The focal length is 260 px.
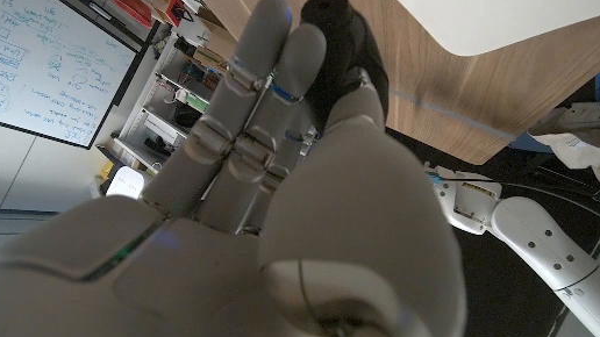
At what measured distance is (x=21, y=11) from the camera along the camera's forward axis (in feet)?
4.554

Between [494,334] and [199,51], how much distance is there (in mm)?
2549

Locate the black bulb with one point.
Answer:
(337, 21)

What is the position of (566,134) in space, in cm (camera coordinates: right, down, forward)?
(86.2, -10.1, 84.2)

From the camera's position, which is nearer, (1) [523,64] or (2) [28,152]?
(1) [523,64]

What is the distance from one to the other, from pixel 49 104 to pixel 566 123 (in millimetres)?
2584

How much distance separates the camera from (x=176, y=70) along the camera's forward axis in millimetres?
2204

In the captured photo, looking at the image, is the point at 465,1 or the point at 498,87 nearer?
the point at 465,1

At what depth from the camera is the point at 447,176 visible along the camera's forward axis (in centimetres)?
41.8

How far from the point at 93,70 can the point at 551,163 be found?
288.7cm

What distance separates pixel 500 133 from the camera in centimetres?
46.0

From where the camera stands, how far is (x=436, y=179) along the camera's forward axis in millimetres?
413

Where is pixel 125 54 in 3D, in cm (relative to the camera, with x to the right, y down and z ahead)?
(-124.0, -74.7, 184.0)

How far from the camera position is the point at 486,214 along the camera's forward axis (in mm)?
401

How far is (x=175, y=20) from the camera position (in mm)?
1126

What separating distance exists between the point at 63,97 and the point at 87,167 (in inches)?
27.52

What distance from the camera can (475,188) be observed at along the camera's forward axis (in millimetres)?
410

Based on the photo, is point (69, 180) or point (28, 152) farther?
point (69, 180)
